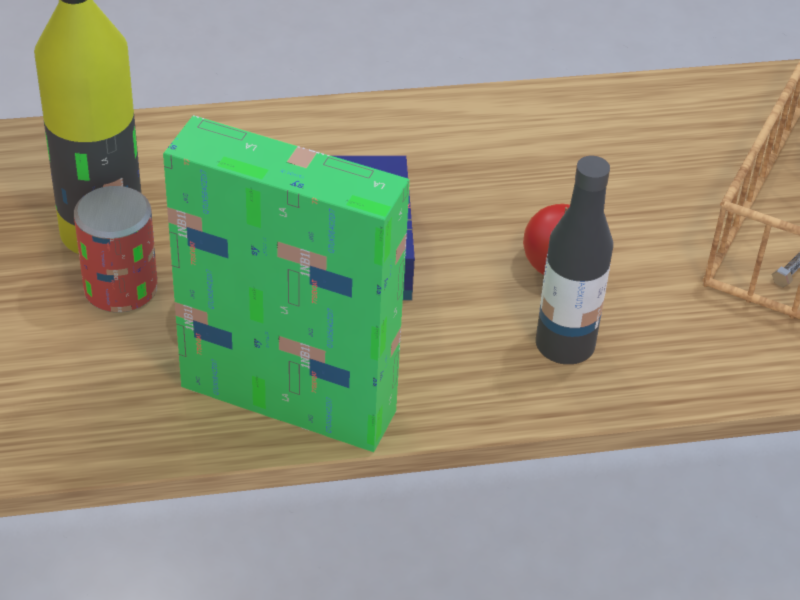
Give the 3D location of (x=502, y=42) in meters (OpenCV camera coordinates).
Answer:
(0.213, -0.536, 3.542)

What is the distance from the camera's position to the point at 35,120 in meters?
1.897

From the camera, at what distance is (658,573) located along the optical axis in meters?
2.612

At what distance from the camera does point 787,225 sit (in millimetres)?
1653

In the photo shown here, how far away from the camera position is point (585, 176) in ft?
4.980

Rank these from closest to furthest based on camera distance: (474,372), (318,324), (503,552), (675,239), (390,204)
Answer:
(390,204), (318,324), (474,372), (675,239), (503,552)

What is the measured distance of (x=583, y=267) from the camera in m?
1.575

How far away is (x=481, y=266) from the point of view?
1.762 meters

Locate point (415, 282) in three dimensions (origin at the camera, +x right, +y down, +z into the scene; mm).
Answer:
(16, -18, 1741)

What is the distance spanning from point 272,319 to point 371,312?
0.346 feet

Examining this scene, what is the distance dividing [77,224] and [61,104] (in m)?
0.115

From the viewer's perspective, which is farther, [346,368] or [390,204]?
[346,368]

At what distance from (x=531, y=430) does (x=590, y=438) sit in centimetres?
5.7

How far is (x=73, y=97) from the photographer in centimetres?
159.9

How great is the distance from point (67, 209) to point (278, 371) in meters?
0.314

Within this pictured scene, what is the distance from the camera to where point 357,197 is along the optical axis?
138.9 centimetres

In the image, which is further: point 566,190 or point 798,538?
point 798,538

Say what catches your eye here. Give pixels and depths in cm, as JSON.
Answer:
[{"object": "bolt", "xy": [786, 272], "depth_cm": 174.6}, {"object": "can", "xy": [116, 248], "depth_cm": 162.7}]
